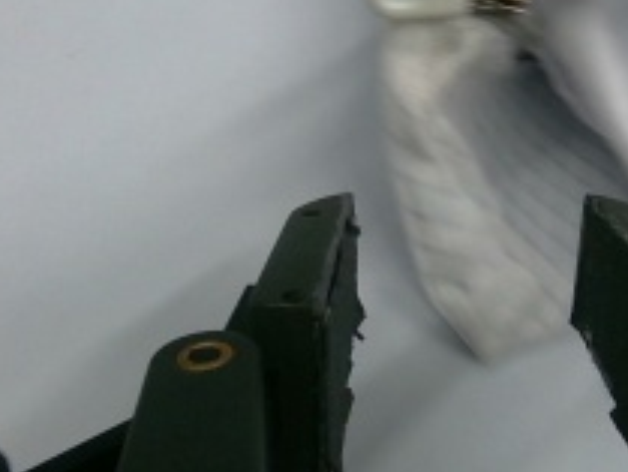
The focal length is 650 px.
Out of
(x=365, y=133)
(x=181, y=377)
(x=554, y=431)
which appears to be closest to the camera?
(x=181, y=377)

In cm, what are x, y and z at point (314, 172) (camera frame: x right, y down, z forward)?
(0.1, -1.6, 16.4)

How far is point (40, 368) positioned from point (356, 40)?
0.114m

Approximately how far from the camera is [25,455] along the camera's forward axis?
141 mm

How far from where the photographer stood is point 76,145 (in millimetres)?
173

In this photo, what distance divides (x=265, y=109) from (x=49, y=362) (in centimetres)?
7.8

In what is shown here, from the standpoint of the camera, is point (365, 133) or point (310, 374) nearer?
point (310, 374)

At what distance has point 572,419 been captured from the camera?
13.8cm

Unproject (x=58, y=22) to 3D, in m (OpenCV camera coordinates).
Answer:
(-0.070, -0.060, 0.191)

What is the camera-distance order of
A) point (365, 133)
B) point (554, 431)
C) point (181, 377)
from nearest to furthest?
1. point (181, 377)
2. point (554, 431)
3. point (365, 133)

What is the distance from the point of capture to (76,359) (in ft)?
0.489

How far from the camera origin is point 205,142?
0.170 m

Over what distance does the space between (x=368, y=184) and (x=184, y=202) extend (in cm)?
4.4

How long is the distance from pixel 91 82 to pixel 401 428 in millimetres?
119

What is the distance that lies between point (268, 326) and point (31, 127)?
125mm

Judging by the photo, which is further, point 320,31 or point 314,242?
point 320,31

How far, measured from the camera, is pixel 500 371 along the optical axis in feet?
0.452

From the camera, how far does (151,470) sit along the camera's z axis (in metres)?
0.057

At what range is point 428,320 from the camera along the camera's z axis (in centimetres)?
14.8

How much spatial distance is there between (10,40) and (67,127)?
36 millimetres

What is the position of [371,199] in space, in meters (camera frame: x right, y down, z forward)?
(0.015, -0.009, 0.161)

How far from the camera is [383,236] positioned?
15.8 cm

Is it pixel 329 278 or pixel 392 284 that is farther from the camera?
pixel 392 284
